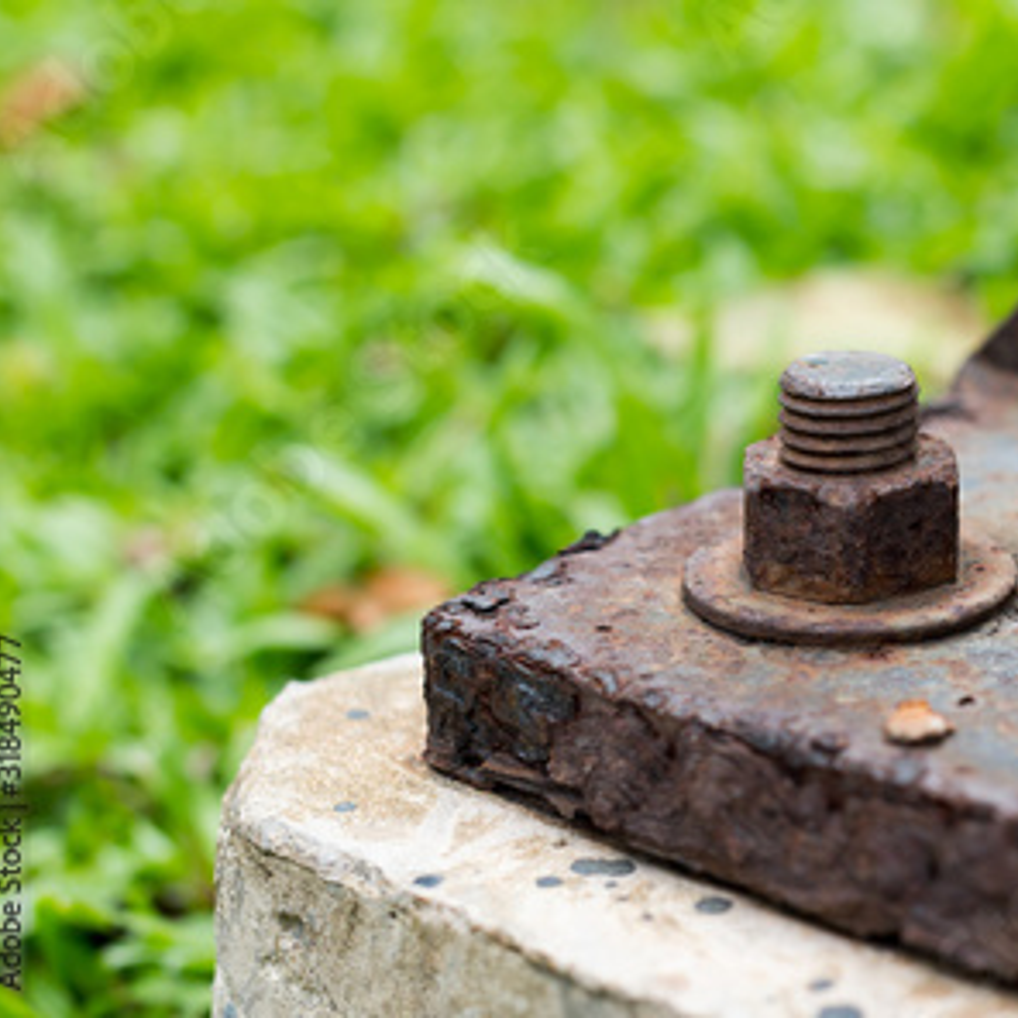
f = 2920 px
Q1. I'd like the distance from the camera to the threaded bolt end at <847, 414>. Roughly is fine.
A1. 45cm

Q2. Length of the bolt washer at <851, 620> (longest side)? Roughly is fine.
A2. 5cm

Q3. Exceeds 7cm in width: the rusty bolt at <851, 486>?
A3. no

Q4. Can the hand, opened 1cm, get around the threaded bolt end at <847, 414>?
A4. no

